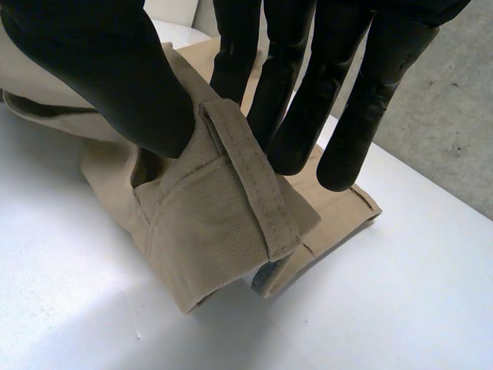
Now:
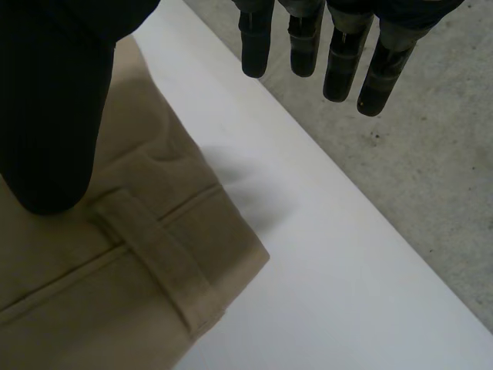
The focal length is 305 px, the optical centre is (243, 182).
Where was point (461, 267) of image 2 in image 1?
out of view
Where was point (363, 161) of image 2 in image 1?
[450, 171]
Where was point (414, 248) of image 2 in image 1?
out of view
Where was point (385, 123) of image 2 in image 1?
[464, 137]
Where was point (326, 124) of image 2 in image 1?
[410, 146]
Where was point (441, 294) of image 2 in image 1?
out of view
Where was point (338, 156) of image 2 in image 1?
[426, 170]
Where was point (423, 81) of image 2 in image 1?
[491, 97]
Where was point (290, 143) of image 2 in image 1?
[385, 170]
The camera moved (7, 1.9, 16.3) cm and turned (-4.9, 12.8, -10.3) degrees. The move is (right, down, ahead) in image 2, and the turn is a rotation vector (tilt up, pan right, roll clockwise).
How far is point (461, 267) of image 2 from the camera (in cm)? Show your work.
In image 1: out of view, so can't triangulate
Estimated depth ≈ 45.0 cm
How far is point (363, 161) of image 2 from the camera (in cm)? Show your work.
In image 1: (450, 171)
Lens distortion: small
With the camera's turn undone = (450, 171) rotated by (4.9, -12.8, 10.3) degrees = (364, 175)
Parallax in y = 175 − 161 = 14 px
Pixels from centre = 175 − 182 = -7 px
Depth = (focal length × move down − pixels from centre × move ahead) ÷ parallax = (305 × 1.9 − (-7) × 16.3) ÷ 14 = (579.5 − (-114.1)) ÷ 14 = 693.6 ÷ 14 = 49.5 cm
